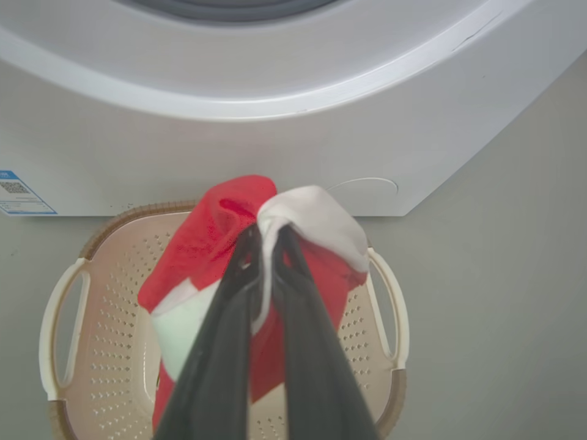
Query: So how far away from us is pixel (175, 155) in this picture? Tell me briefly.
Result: Roughly 31.7 cm from the viewpoint.
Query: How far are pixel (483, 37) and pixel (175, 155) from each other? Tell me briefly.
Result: About 29.6 cm.
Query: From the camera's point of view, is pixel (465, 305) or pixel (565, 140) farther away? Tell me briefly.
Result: Pixel (565, 140) is the farther one.
